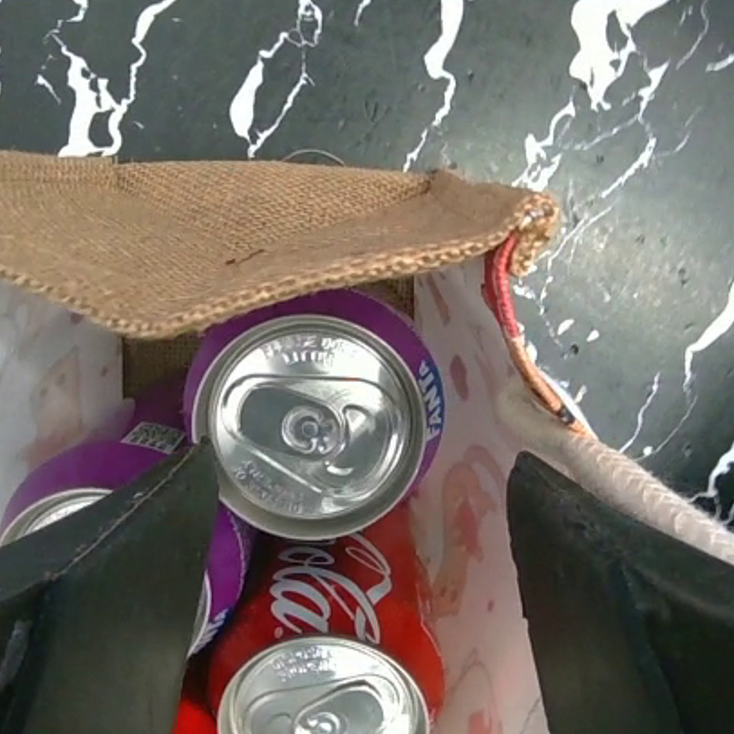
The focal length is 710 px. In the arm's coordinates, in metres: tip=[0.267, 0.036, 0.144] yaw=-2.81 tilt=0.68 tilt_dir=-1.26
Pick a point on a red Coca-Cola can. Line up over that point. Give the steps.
Red Coca-Cola can: pixel (357, 584)
Where the gripper would land: (358, 441)
Offset right in the image ≈ 0.000 m
Offset up in the image ≈ -0.044 m
Image right, in the arm's axes = (cos(yaw), sin(yaw)) = (cos(-2.81), sin(-2.81)) = (-0.946, -0.326)
Image up, in the arm's axes = (-sin(yaw), cos(yaw)) = (0.326, -0.946)
Move = offset right × image right + offset up × image up = 0.000 × (-0.946, -0.326) + (-0.044) × (0.326, -0.946) = (-0.014, 0.042) m
New position = tip + move = (0.267, 0.036) + (-0.014, 0.042) = (0.253, 0.078) m
Distance to move = √((-0.014)² + 0.042²) = 0.044 m
Lined up before moving (within 0.02 m)? 0.044 ≥ 0.02, so no
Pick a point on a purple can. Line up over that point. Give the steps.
Purple can: pixel (313, 393)
Where the gripper would land: (358, 441)
Offset right in the image ≈ -0.010 m
Offset up in the image ≈ 0.011 m
Image right, in the arm's axes = (cos(yaw), sin(yaw)) = (cos(-2.81), sin(-2.81)) = (-0.946, -0.326)
Image up, in the arm's axes = (-sin(yaw), cos(yaw)) = (0.326, -0.946)
Move = offset right × image right + offset up × image up = -0.010 × (-0.946, -0.326) + 0.011 × (0.326, -0.946) = (0.013, -0.007) m
New position = tip + move = (0.267, 0.036) + (0.013, -0.007) = (0.280, 0.029) m
Distance to move = √(0.013² + (-0.007)²) = 0.015 m
Lined up before moving (within 0.02 m)? 0.015 < 0.02, so yes
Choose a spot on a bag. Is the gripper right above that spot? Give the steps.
Bag: pixel (156, 250)
Where the gripper would land: (358, 441)
Offset right in the image ≈ -0.049 m
Offset up in the image ≈ 0.043 m
Image right, in the arm's axes = (cos(yaw), sin(yaw)) = (cos(-2.81), sin(-2.81)) = (-0.946, -0.326)
Image up, in the arm's axes = (-sin(yaw), cos(yaw)) = (0.326, -0.946)
Move = offset right × image right + offset up × image up = -0.049 × (-0.946, -0.326) + 0.043 × (0.326, -0.946) = (0.060, -0.025) m
New position = tip + move = (0.267, 0.036) + (0.060, -0.025) = (0.327, 0.011) m
Distance to move = √(0.060² + (-0.025)²) = 0.065 m
Lined up (within 0.02 m)? 0.065 ≥ 0.02, so no
